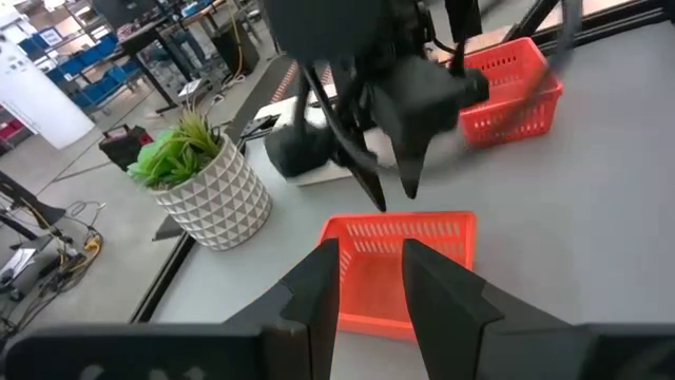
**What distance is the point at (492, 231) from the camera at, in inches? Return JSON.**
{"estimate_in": 14.5}

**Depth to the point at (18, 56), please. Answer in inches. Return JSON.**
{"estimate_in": 167.7}

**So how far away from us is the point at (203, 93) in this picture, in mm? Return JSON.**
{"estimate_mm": 4264}

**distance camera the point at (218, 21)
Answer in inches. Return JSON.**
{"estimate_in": 174.8}

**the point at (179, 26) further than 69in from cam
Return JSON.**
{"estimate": true}

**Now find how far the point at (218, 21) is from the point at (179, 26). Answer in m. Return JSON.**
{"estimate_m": 0.529}

